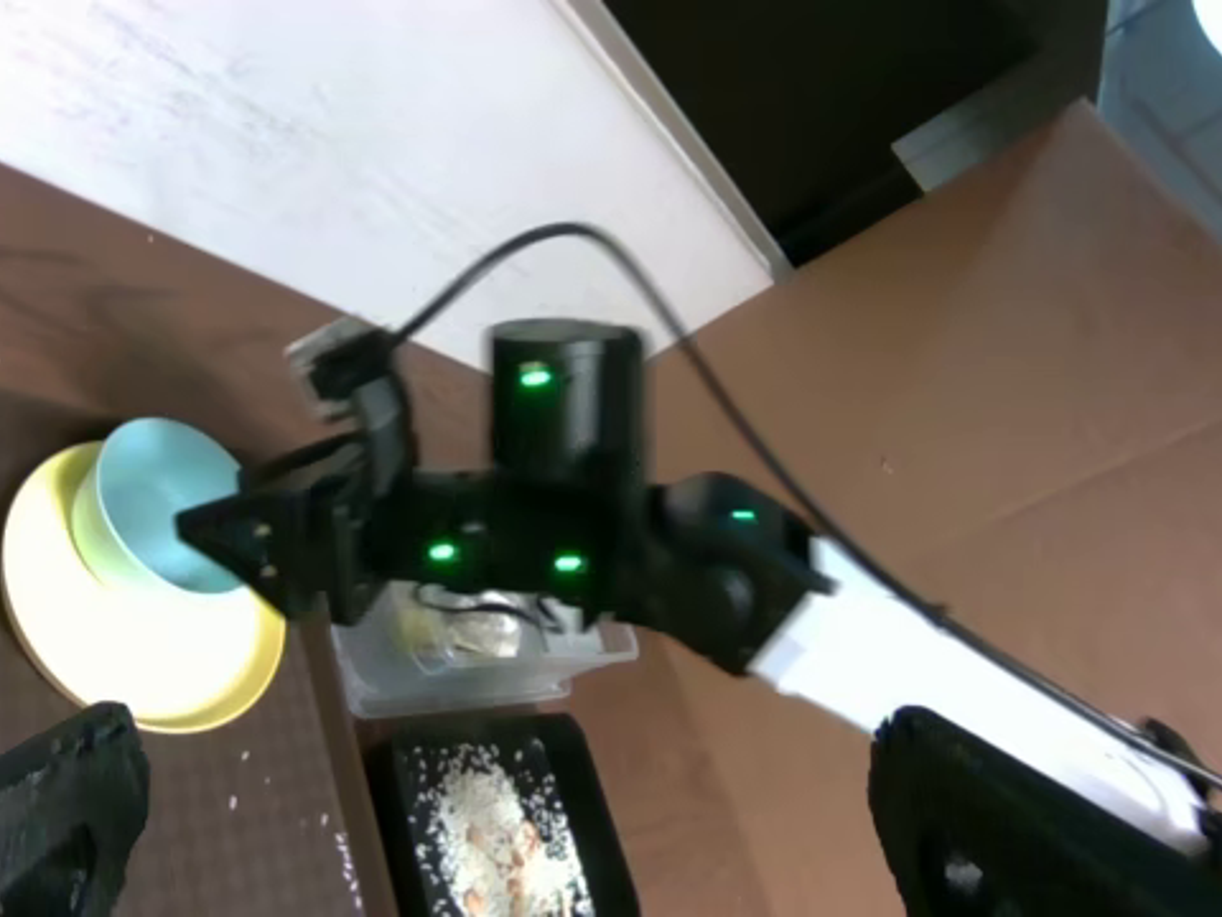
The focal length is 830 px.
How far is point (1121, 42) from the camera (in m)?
1.065
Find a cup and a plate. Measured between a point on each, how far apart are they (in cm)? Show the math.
Cup: at (164, 469), depth: about 51.0 cm
Plate: at (164, 653), depth: about 48.5 cm
Difference in the image plane: about 10.8 cm
Depth difference = 51.0 - 48.5 = 2.5 cm
Straight-line distance = sqrt(difference in the image plane^2 + depth difference^2) = sqrt(10.8^2 + 2.5^2) = 11.1 cm
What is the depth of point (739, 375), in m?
1.146
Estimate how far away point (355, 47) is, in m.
0.600
